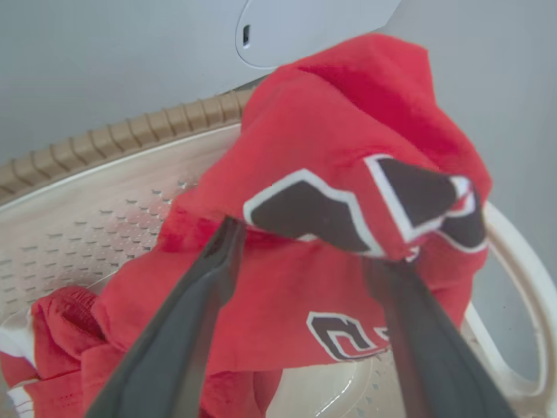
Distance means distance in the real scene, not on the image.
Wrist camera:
What is the Euclidean distance between the point at [41, 251] and the point at [183, 145]?
Answer:
roughly 10.0 cm
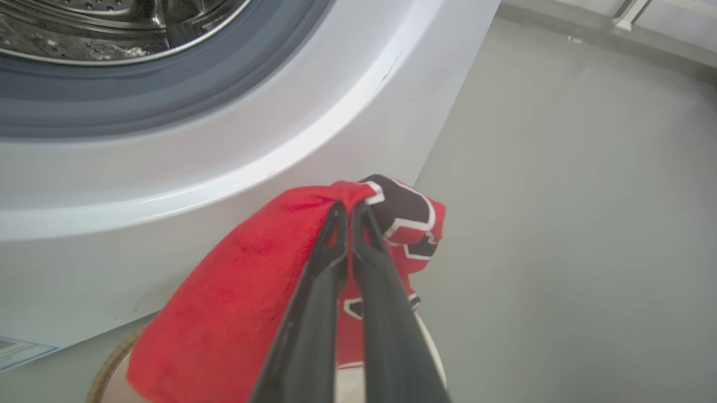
What is the Euclidean distance between the point at [522, 144] and the point at [372, 103]?
Answer:
roughly 62.2 cm
